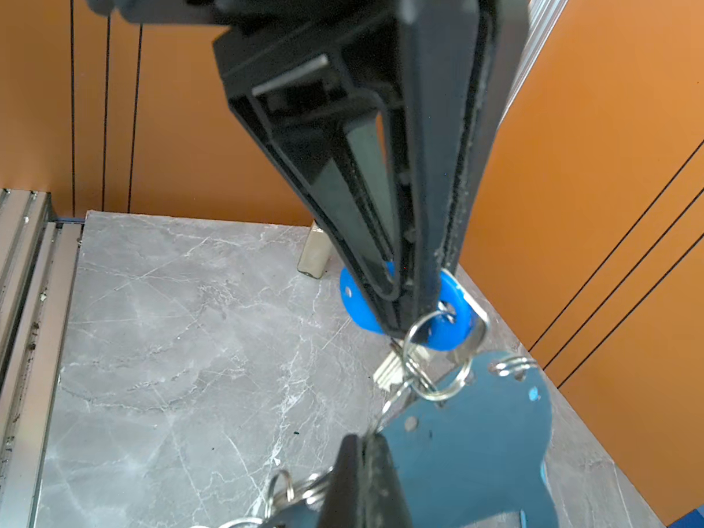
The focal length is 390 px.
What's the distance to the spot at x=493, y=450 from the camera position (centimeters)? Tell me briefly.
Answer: Somewhere near 11.8 cm.
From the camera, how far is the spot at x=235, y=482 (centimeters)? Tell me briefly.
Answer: Roughly 39.8 cm.
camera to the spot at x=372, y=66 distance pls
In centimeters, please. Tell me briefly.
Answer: Roughly 7.1 cm.
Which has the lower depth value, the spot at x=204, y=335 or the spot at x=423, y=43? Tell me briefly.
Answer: The closer one is the spot at x=423, y=43.
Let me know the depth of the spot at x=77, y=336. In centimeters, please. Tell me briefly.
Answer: The camera is 44.5 cm from the spot at x=77, y=336.
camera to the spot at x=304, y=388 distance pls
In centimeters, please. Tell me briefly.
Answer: The spot at x=304, y=388 sits about 50.0 cm away.
